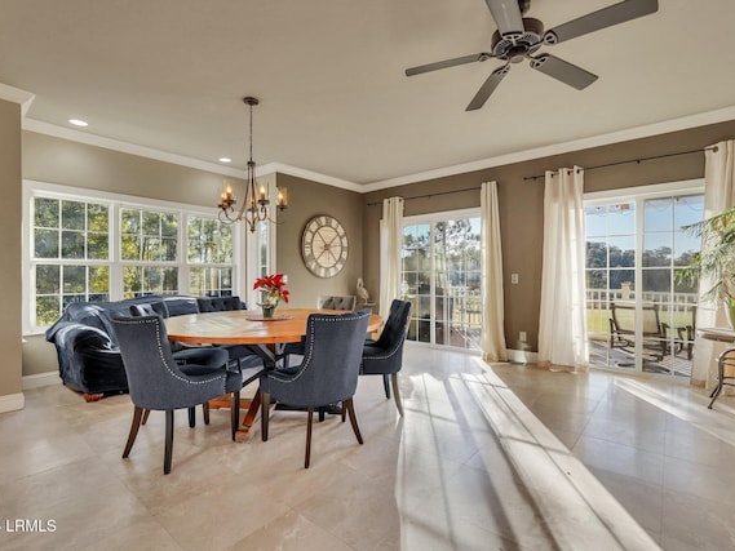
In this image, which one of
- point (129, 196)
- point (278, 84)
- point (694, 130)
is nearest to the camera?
point (278, 84)

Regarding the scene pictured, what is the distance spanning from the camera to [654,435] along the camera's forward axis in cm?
265

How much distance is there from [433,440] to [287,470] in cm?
99

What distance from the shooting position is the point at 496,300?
5.00m

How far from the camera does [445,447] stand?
97.2 inches

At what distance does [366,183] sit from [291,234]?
177cm

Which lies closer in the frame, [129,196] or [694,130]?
[694,130]

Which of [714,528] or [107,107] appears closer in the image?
[714,528]

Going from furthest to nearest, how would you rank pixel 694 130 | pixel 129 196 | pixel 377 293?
pixel 377 293 → pixel 129 196 → pixel 694 130

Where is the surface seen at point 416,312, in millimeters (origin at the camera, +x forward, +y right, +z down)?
(6134, 796, 607)

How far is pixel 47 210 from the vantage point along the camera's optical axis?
3962 mm

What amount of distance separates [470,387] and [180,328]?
107 inches

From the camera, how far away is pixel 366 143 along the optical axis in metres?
4.49

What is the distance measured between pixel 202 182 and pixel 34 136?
1.77 m

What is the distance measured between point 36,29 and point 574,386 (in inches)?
204

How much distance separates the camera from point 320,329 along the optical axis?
224 centimetres

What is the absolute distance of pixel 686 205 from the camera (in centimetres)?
397

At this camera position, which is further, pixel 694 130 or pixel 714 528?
pixel 694 130

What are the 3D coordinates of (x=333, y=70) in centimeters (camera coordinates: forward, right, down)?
(287, -26, -156)

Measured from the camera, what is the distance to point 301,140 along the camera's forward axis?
171 inches

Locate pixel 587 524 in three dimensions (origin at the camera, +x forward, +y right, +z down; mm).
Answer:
(1723, 1000, 1136)

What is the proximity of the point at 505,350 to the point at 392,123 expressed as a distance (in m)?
3.19

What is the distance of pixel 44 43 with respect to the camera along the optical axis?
253cm
